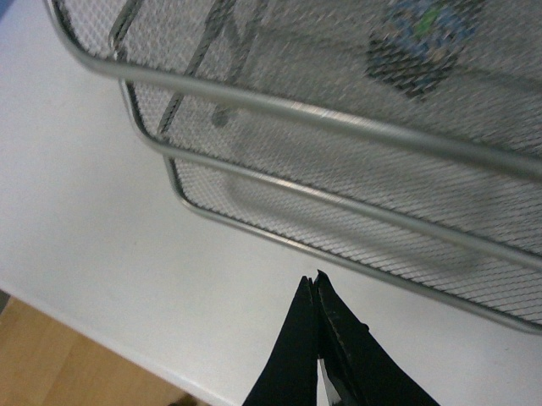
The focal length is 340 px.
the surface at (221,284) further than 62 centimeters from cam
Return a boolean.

false

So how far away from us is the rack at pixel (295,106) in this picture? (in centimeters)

10.8 centimeters

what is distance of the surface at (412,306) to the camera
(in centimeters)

21.7 centimeters

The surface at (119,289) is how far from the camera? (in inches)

10.4 inches

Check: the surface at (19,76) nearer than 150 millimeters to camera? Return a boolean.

false

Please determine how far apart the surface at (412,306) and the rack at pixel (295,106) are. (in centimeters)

16.8 centimeters

